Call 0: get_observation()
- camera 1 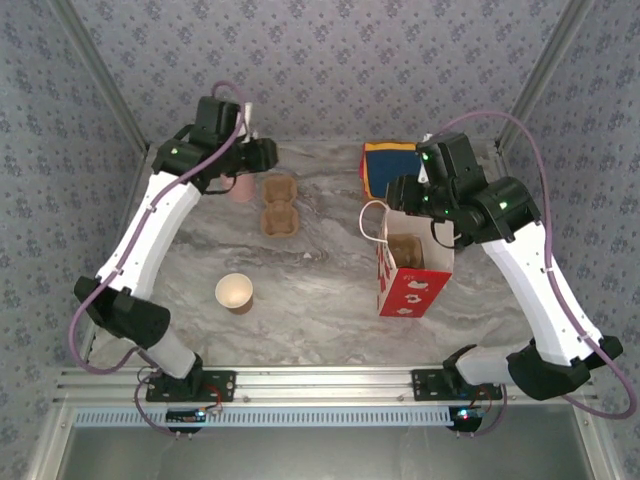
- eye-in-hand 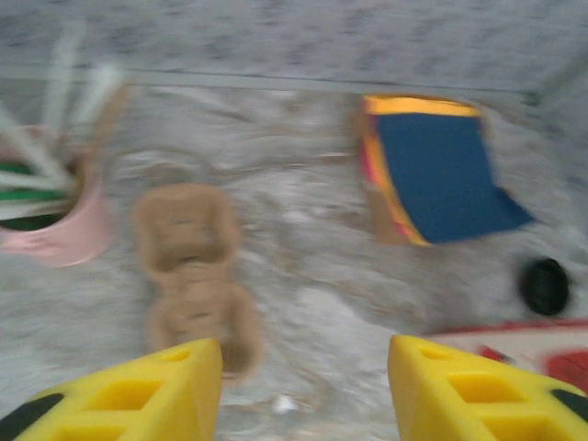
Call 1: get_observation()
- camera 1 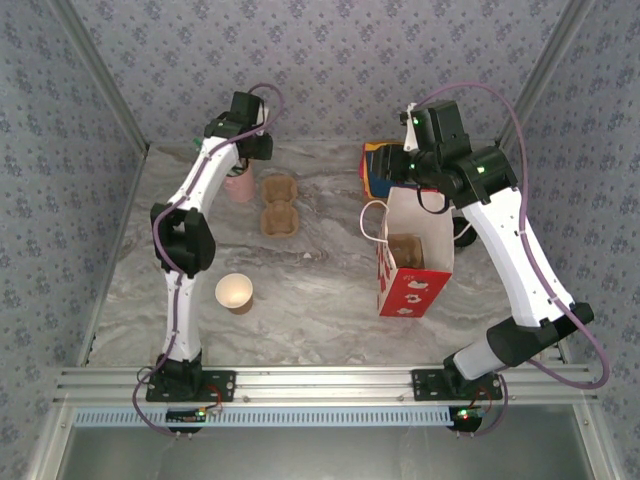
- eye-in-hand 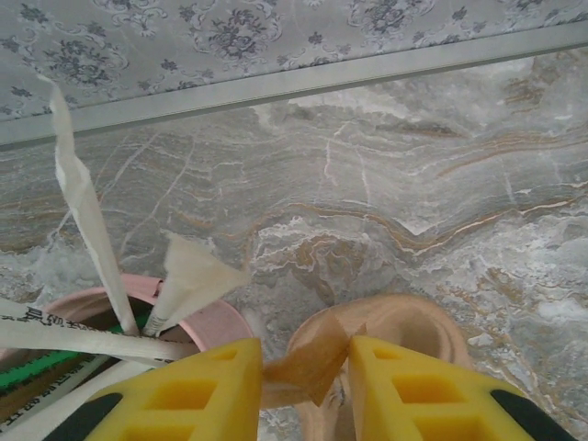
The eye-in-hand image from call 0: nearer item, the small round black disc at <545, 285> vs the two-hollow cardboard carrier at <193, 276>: The two-hollow cardboard carrier.
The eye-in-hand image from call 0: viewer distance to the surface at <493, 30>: 55.2 cm.
